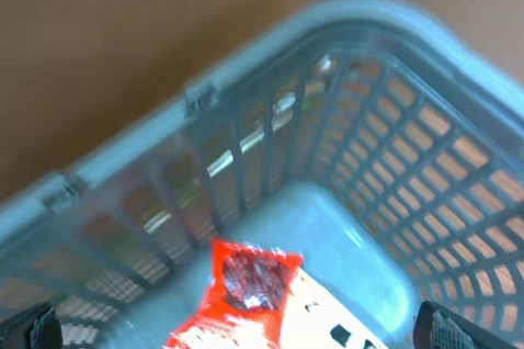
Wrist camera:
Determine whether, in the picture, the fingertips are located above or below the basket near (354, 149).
below
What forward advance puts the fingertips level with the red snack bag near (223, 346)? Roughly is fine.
roughly 18cm
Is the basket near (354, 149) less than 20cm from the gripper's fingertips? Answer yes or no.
no
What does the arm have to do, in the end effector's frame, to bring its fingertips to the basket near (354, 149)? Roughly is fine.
right 12cm, then down 5cm, then forward 28cm
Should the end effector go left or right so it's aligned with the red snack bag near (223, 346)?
left
